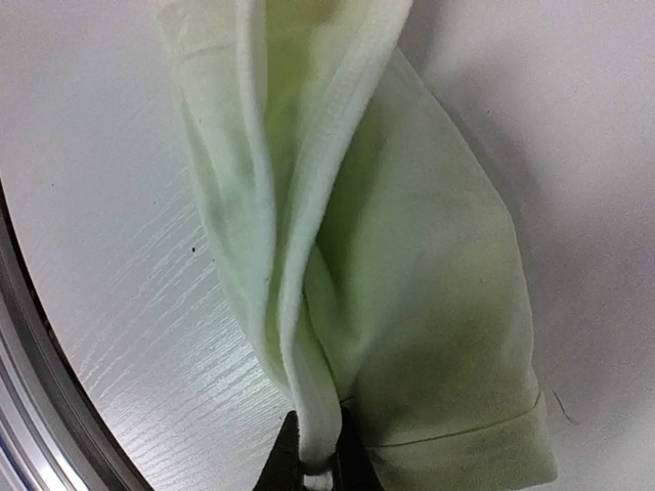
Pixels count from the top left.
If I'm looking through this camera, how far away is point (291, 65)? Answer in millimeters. Roughly 95 millimetres from the viewpoint.
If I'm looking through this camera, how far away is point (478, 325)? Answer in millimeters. Roughly 82 millimetres from the viewpoint.
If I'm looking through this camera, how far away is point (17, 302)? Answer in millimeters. Roughly 123 millimetres from the viewpoint.
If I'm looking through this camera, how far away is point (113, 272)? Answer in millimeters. Roughly 110 millimetres from the viewpoint.
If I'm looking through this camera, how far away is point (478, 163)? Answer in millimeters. Roughly 85 millimetres from the viewpoint.
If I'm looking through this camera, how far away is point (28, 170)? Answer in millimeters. Roughly 122 millimetres from the viewpoint.
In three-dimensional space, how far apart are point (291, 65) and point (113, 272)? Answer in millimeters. Roughly 92 millimetres in a straight line.
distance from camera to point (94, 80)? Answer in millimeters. Somewhere near 114 millimetres.
